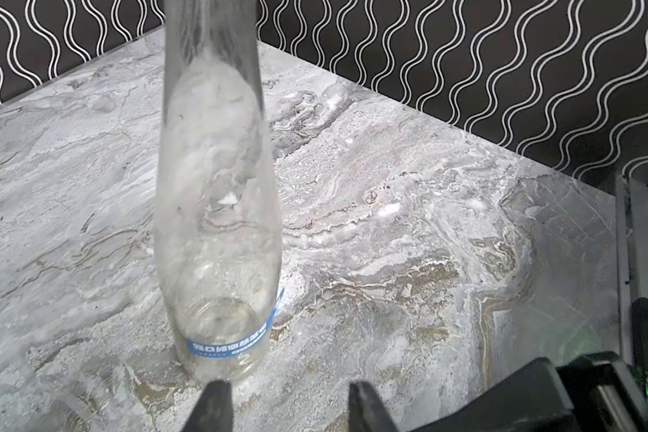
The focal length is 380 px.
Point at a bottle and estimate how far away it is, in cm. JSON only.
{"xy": [219, 212], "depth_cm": 17.1}
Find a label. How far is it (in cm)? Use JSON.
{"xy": [230, 349], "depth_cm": 23.9}
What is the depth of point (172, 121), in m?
0.148
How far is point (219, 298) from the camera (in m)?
0.207
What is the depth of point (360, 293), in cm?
36.7
